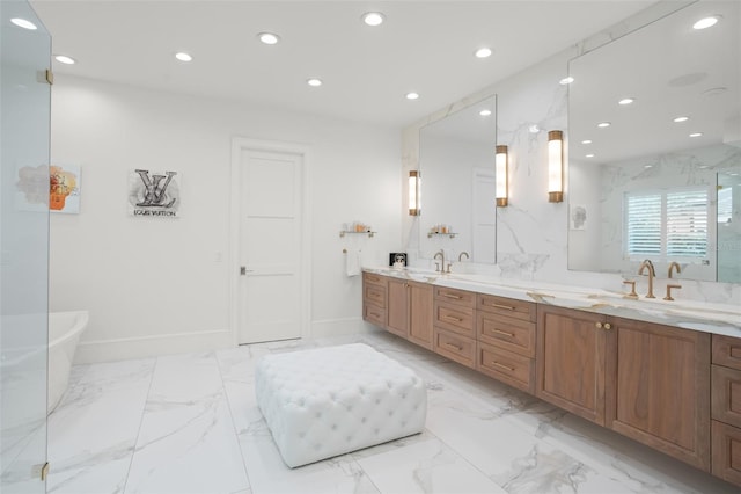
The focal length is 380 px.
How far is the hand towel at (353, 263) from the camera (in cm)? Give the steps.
Edge pixels: (352, 250), (352, 276)
Actual size ~ 34.2 cm
Apparent size = 276 - 250 = 26 px
Distance = focal length * actual size / apparent size = 380 * 34.2 / 26 = 499.8 cm
